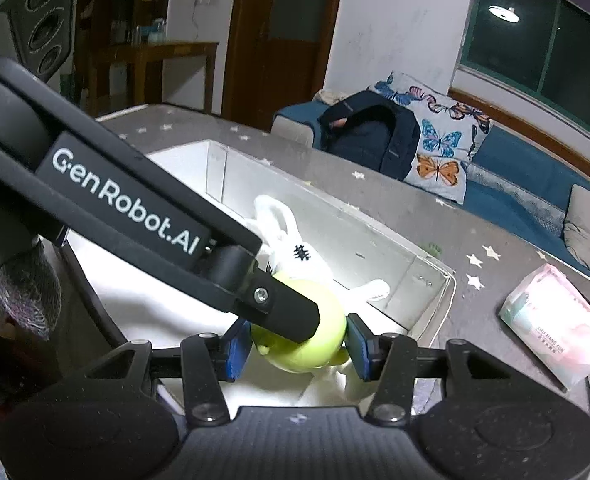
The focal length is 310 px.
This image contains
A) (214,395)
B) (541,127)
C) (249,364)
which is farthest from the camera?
(541,127)

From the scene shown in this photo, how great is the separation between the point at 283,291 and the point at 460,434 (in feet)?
0.27

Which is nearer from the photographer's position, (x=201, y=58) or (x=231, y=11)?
(x=231, y=11)

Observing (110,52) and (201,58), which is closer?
(110,52)

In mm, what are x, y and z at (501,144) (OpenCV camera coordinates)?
(1125, -531, 1354)

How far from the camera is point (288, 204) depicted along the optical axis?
279mm

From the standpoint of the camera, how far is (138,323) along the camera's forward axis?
0.20 meters

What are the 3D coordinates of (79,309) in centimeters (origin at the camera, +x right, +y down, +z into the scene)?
(-17.8, 5.6, 20.5)

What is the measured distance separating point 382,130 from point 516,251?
0.92 metres

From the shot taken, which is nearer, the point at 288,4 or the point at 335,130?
the point at 335,130

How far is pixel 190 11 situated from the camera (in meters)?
2.02

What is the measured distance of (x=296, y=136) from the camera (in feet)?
3.97

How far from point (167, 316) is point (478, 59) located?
8.529 ft

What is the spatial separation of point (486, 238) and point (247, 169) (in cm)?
35.4

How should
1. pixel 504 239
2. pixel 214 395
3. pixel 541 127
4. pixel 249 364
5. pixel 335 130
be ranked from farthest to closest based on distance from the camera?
1. pixel 541 127
2. pixel 335 130
3. pixel 504 239
4. pixel 249 364
5. pixel 214 395

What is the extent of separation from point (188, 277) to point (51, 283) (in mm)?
65

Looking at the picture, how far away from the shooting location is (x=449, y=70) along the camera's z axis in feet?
4.79

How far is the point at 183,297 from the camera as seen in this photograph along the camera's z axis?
23.2 cm

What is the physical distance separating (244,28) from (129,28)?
227.4 cm

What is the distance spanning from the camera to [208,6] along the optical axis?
6.334 ft

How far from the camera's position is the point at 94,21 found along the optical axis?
2613 mm

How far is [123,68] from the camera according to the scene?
311.0 centimetres

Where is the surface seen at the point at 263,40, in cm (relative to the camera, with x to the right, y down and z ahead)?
(-26.0, -162.2, 212.4)
